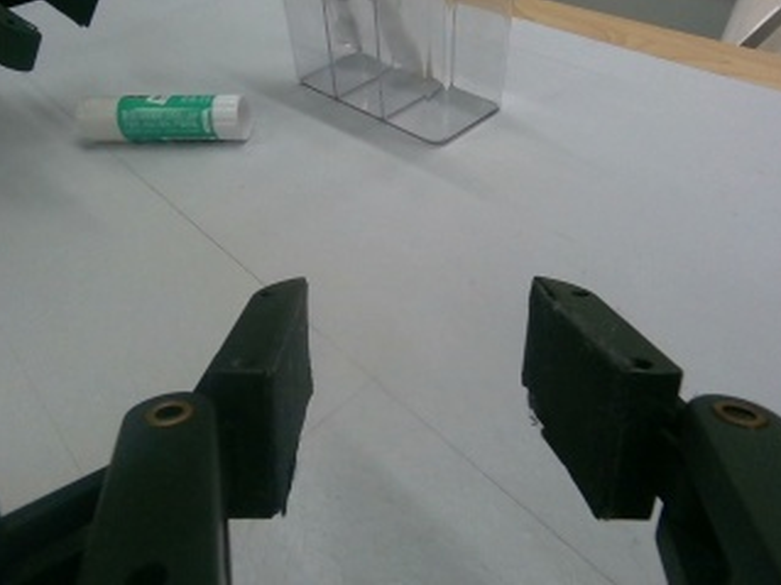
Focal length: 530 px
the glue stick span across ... 2.4cm
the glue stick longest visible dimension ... 10.0cm
